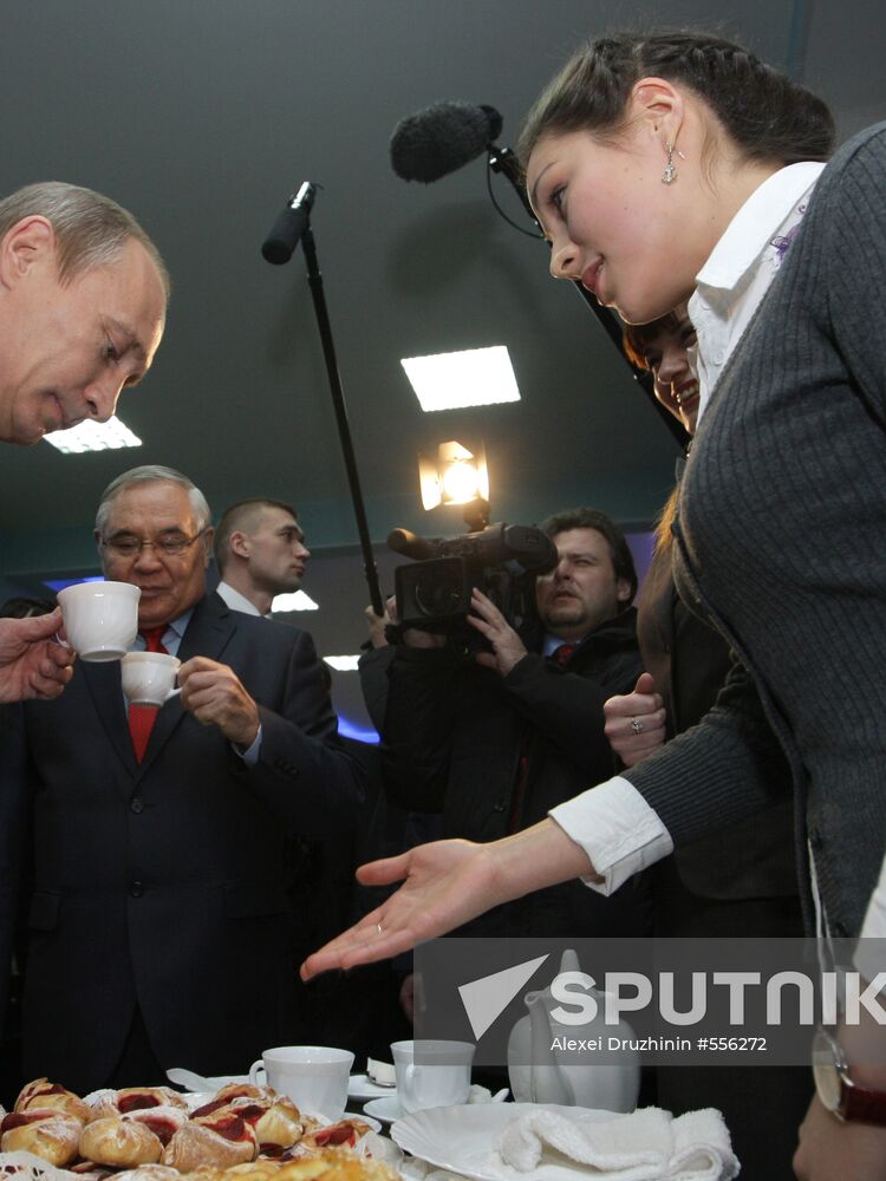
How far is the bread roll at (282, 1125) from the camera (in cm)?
84.6
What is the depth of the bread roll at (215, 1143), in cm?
79.2
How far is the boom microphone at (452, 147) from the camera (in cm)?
260.2
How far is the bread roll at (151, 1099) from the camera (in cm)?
91.2
